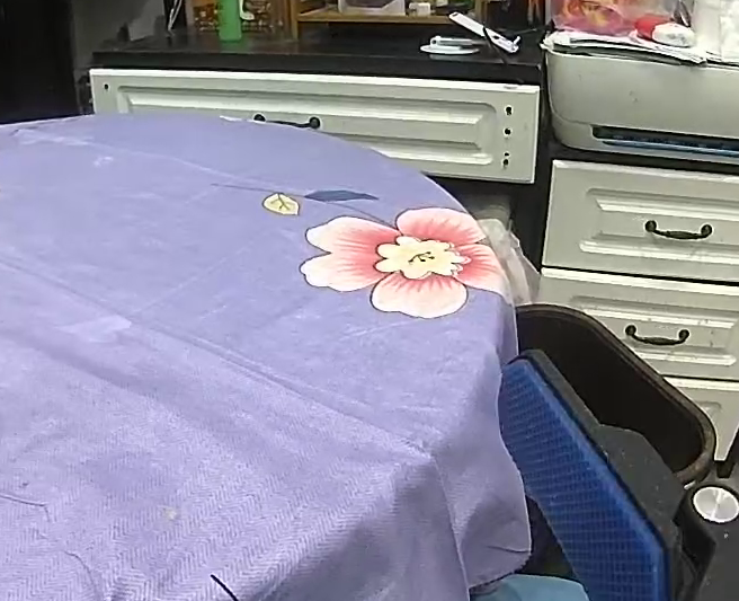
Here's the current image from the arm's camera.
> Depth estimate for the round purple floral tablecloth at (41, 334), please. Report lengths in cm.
Roughly 37.2 cm.
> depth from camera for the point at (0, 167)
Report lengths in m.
Roughly 0.637 m.
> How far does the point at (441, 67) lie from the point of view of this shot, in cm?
Roughly 98.6 cm.
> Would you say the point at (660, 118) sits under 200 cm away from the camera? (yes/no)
Yes.
